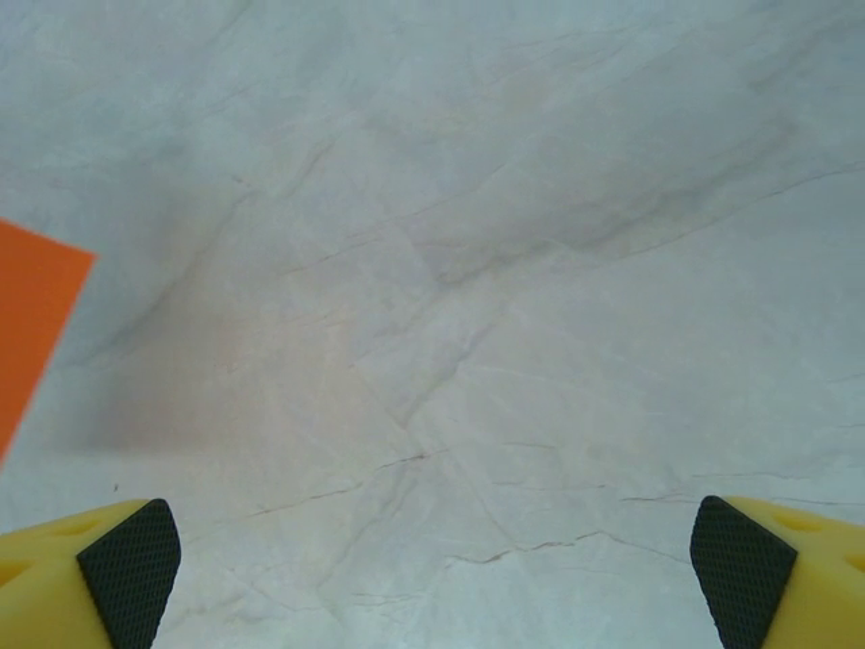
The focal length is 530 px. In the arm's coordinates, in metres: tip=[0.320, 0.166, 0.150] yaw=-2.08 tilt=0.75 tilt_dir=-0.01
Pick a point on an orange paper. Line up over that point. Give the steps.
Orange paper: at (43, 271)
Where the gripper would land: (573, 465)
Error right in the picture ≈ -0.199 m
Error up in the picture ≈ 0.084 m
Picture right, in the arm's axes = (cos(yaw), sin(yaw)) = (cos(-2.08), sin(-2.08)) = (-0.487, -0.873)
Picture up, in the arm's axes = (-sin(yaw), cos(yaw)) = (0.873, -0.487)
Move = error right × picture right + error up × picture up = -0.199 × (-0.487, -0.873) + 0.084 × (0.873, -0.487) = (0.170, 0.133) m
Target = tip + move = (0.320, 0.166) + (0.170, 0.133) = (0.490, 0.299) m
Length of the move = √(0.170² + 0.133²) = 0.216 m
Lined up before the move (within 0.02 m)? 0.216 ≥ 0.02, so no
